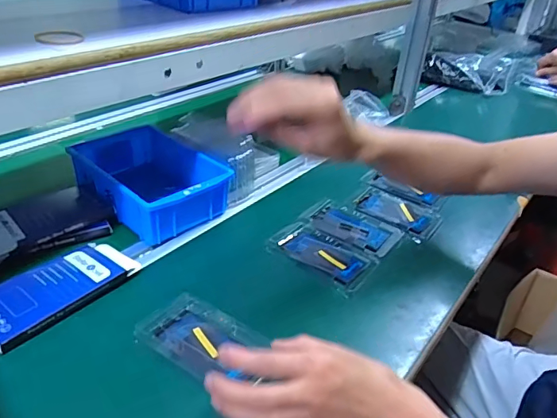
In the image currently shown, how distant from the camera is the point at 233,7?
0.646 metres

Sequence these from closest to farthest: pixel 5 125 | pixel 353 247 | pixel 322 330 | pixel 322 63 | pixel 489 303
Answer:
pixel 5 125 → pixel 322 330 → pixel 353 247 → pixel 322 63 → pixel 489 303

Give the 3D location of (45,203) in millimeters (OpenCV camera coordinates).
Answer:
(-289, -6, 585)

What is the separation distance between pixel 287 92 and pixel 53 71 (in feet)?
0.661

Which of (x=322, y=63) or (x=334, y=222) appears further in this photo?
(x=322, y=63)

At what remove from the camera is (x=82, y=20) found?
0.544 meters

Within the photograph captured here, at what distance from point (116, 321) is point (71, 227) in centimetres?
15.8

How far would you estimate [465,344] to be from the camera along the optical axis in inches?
30.63

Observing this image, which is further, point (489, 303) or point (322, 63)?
point (489, 303)

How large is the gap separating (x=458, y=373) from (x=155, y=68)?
2.115ft

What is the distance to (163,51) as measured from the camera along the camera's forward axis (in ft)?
1.615

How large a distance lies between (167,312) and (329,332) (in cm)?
17.3

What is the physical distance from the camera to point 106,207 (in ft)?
1.960

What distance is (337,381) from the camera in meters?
0.356

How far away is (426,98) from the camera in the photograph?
1224 mm

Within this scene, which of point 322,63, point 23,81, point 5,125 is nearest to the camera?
point 23,81

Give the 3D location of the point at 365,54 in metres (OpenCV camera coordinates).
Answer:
(0.228, -0.406, 1.235)

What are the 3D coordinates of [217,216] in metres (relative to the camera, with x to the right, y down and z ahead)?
(-0.081, 0.010, 0.625)

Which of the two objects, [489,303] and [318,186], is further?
[489,303]

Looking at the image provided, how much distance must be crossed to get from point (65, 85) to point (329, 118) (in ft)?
0.840

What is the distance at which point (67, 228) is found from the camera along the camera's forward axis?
1.821ft

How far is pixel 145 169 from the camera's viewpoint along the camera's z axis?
0.670m

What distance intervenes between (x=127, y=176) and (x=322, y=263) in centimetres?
30.5
